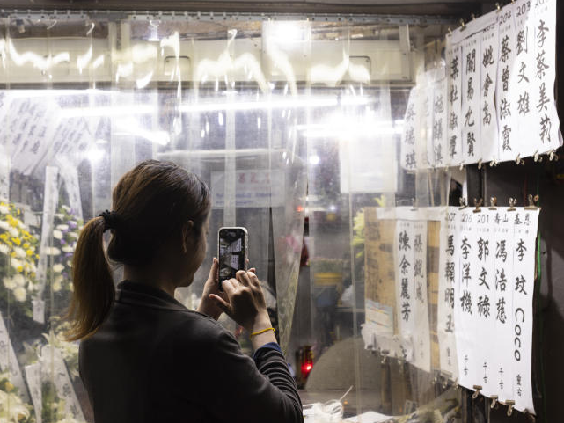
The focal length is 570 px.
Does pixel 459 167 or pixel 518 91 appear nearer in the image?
pixel 518 91

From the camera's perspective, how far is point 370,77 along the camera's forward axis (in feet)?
11.5

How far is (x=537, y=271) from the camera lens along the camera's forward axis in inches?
112

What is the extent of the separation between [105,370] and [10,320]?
207 centimetres

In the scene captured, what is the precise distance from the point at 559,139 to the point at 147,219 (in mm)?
1930

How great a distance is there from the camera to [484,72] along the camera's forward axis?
3125 mm

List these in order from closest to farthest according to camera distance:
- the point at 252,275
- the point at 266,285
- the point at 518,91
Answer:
1. the point at 252,275
2. the point at 518,91
3. the point at 266,285

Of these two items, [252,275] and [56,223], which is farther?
[56,223]

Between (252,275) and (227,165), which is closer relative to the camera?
(252,275)

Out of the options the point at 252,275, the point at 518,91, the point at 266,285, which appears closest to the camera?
the point at 252,275

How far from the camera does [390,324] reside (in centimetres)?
347

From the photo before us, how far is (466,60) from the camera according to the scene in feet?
10.8

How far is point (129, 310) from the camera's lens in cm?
148

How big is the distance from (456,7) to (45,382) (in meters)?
3.31

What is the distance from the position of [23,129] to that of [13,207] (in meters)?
0.46

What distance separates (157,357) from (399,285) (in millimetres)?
2326

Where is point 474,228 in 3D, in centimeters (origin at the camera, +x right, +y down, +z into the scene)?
(104, 9, 318)

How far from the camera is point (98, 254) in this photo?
1.51 m

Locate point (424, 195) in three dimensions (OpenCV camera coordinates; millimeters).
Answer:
(856, -95, 3517)

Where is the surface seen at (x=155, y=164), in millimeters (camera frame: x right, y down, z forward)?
(-351, -131, 1549)

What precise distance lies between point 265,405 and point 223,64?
95.8 inches

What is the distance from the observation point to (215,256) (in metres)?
3.39

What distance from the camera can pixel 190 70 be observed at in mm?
3369
